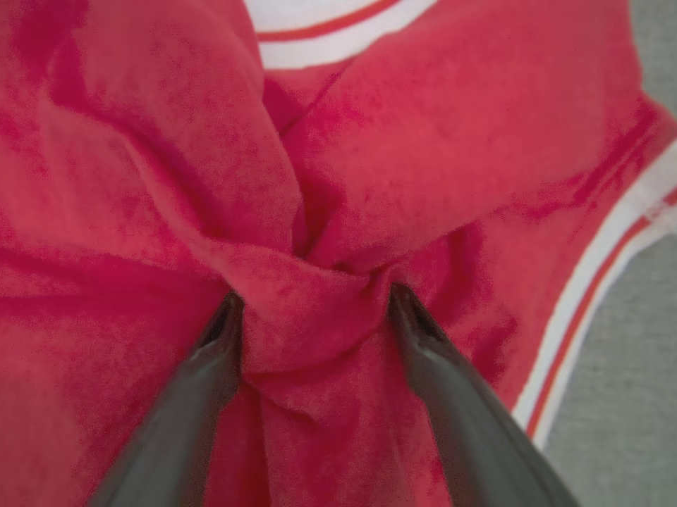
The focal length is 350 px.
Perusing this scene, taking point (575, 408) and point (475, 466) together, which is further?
point (575, 408)

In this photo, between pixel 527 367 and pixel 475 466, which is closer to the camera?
pixel 475 466

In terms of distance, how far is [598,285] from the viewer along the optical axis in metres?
0.11

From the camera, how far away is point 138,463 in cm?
5.5

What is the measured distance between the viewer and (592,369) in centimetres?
11.1

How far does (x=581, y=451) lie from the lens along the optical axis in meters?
0.11

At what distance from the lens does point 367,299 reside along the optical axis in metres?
0.10

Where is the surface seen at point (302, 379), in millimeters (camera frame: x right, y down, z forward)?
(-10, 34, 93)

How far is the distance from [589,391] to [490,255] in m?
0.06

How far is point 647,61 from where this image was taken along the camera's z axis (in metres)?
0.12

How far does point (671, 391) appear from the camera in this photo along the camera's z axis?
110mm

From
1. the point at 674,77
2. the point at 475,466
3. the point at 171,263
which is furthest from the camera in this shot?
the point at 674,77

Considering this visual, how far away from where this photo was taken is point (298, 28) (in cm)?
10.1

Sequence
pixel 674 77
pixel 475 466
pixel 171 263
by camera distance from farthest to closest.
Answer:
1. pixel 674 77
2. pixel 171 263
3. pixel 475 466

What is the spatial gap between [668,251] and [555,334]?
0.05 meters

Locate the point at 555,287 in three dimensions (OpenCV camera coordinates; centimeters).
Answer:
(6.4, 1.0, 10.4)

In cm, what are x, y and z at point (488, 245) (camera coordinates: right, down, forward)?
(4.2, -0.2, 9.9)

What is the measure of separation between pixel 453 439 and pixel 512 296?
49 mm

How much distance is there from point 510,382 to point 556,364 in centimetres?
1.9

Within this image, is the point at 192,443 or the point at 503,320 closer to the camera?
the point at 192,443

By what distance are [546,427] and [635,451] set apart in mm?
31

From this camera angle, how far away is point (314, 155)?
0.09 metres

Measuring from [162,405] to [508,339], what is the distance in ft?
0.29
